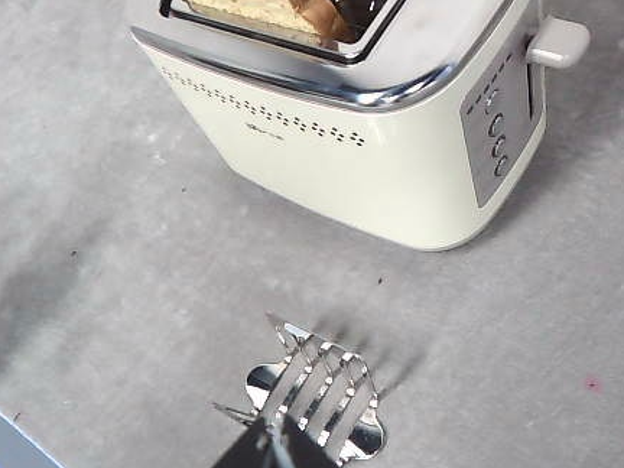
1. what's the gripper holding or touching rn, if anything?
shiny slotted metal utensil, looks like tongs
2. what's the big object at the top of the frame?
cream-colored toaster
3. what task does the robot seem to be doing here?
probably getting bread out of a toaster
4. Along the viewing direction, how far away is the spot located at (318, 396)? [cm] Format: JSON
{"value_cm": 46.4}
